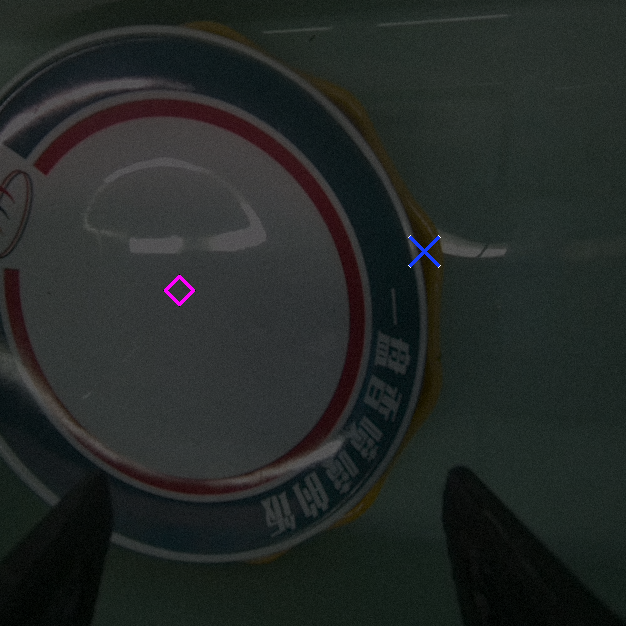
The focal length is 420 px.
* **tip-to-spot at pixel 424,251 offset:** 4.8 centimeters right / 3.1 centimeters up / 5.3 centimeters forward
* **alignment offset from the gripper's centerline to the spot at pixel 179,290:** 3.1 centimeters left / 1.1 centimeters up
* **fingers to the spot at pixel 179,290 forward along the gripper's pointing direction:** 6.5 centimeters
